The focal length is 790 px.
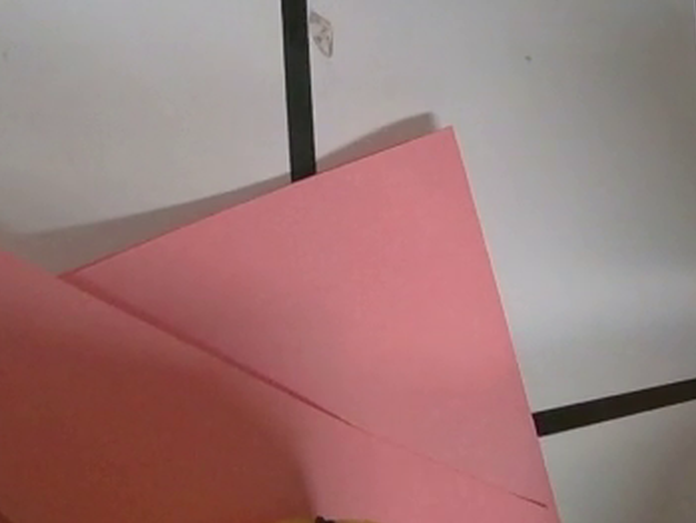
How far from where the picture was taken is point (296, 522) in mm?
89

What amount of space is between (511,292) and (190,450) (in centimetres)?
5.7

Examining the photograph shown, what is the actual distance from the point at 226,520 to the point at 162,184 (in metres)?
0.04

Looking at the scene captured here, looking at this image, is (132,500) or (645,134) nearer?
(132,500)

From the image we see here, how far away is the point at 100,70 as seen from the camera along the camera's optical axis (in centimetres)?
8.4

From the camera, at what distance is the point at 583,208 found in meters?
0.13

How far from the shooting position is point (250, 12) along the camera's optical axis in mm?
96

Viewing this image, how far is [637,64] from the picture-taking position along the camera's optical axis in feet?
0.48

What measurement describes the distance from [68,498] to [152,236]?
2.9 cm

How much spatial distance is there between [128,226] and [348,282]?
30mm

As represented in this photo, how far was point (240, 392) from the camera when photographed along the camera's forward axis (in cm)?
9.2

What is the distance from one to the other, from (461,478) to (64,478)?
5.6 centimetres

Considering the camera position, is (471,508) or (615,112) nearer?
(471,508)

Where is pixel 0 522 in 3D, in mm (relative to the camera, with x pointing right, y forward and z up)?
(-34, 75, -25)

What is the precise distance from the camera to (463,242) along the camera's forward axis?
11.5 cm

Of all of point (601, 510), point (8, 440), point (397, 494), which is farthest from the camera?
point (601, 510)

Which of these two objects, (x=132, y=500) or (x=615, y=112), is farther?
(x=615, y=112)

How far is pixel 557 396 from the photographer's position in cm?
12.7

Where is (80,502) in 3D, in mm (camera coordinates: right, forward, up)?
(-28, 80, -25)

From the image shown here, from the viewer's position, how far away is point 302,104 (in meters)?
0.10

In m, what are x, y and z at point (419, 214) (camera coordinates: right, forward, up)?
(0.010, 0.110, 0.006)

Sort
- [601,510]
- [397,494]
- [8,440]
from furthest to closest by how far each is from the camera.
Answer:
[601,510] → [397,494] → [8,440]

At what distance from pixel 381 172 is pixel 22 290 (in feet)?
0.16
